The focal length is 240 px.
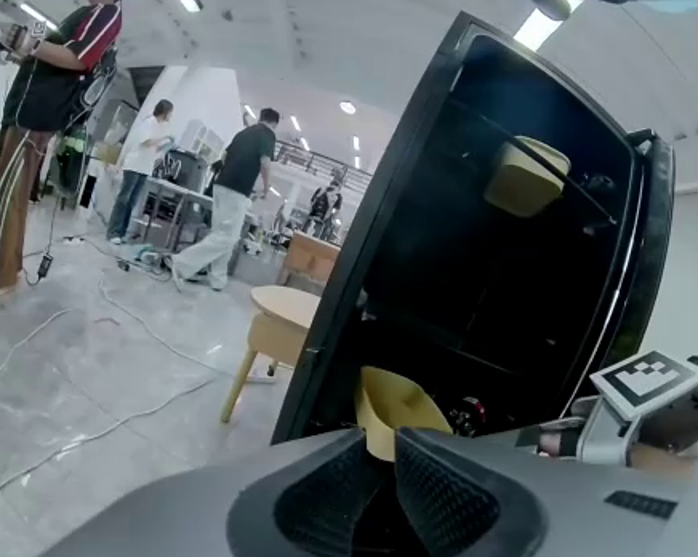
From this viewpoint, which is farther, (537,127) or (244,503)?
(537,127)

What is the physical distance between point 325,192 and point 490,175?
3408 millimetres

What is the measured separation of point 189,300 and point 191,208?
1723 mm

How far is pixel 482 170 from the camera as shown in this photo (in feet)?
1.033

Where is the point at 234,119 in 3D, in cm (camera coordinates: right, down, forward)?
(-194.7, -267.5, 363.5)

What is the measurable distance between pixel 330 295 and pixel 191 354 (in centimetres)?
108.1

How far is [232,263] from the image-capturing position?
9.119 feet

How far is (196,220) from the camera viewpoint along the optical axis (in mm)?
2782

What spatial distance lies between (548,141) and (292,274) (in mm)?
2392

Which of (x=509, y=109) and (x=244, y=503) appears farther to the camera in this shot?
(x=509, y=109)

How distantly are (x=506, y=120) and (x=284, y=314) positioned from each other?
0.588 metres

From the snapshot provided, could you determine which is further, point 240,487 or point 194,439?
point 194,439

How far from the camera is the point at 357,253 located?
224 millimetres

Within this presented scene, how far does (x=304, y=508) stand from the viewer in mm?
59

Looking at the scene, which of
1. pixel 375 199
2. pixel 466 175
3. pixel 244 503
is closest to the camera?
pixel 244 503

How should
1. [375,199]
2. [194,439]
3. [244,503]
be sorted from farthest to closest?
[194,439]
[375,199]
[244,503]

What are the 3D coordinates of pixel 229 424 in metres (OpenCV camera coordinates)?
(-0.410, 0.469, 0.686)

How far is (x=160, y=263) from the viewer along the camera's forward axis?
193.8cm

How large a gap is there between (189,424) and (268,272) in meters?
2.482

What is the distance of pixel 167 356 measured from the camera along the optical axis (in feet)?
2.950

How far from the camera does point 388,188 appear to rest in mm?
220

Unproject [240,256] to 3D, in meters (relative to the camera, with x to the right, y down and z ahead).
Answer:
(-1.295, -0.274, 2.856)

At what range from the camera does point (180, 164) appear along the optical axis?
2.774m
